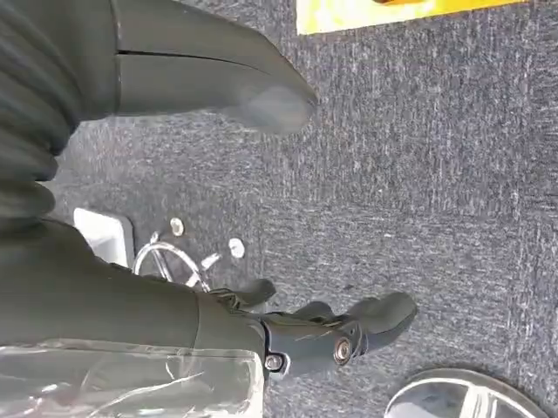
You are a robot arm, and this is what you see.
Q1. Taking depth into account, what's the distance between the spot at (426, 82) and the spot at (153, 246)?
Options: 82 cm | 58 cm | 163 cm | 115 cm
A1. 82 cm

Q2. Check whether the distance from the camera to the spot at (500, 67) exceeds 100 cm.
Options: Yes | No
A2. No

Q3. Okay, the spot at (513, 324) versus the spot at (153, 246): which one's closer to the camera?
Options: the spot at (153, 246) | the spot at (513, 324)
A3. the spot at (513, 324)

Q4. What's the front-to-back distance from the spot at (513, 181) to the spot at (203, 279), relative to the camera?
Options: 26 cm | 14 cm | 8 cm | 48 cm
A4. 48 cm

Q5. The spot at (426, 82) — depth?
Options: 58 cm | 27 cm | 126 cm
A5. 58 cm

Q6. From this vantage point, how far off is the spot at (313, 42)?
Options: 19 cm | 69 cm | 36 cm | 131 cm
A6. 69 cm

